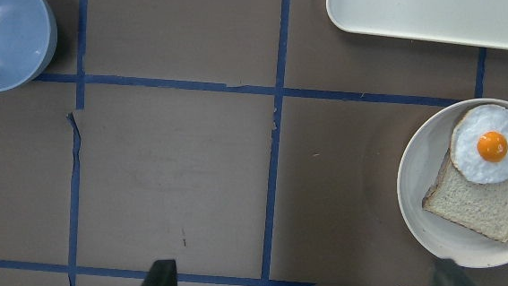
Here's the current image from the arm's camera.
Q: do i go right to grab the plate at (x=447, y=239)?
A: Yep.
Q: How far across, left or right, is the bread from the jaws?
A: Right: 0.246 metres.
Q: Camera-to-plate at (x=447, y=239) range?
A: Approximately 0.501 metres.
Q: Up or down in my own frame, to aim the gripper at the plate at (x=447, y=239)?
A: Down.
